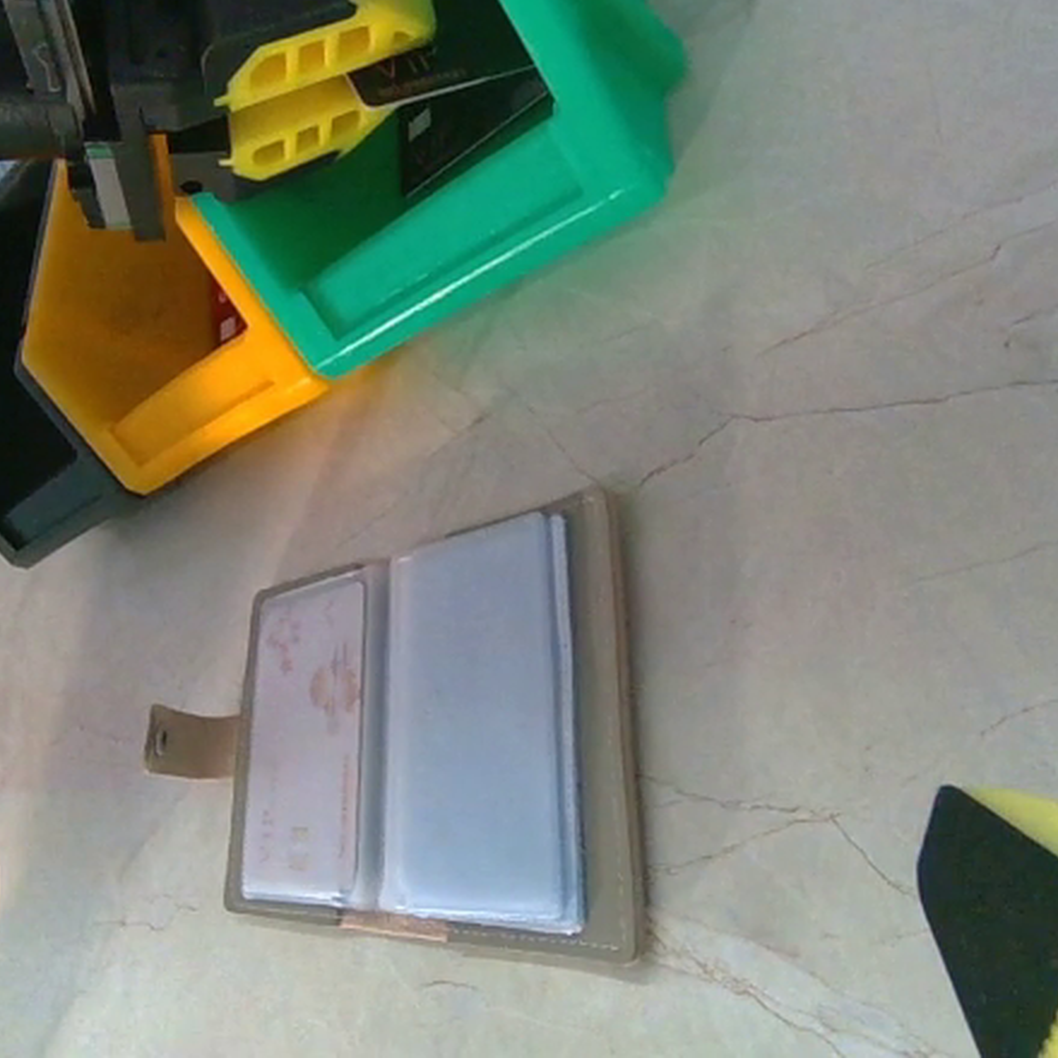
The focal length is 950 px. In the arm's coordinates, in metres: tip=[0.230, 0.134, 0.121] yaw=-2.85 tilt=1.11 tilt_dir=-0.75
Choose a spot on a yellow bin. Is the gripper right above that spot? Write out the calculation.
Yellow bin: at (128, 354)
Where the gripper would land: (910, 865)
Offset right in the picture ≈ -0.242 m
Offset up in the picture ≈ 0.194 m
Picture right, in the arm's axes = (cos(yaw), sin(yaw)) = (cos(-2.85), sin(-2.85)) = (-0.958, -0.287)
Picture up, in the arm's axes = (-sin(yaw), cos(yaw)) = (0.287, -0.958)
Move = offset right × picture right + offset up × picture up = -0.242 × (-0.958, -0.287) + 0.194 × (0.287, -0.958) = (0.288, -0.116) m
Target = tip + move = (0.230, 0.134) + (0.288, -0.116) = (0.518, 0.018) m
Distance to move = √(0.288² + (-0.116)²) = 0.310 m
Lined up (within 0.02 m)? 0.310 ≥ 0.02, so no
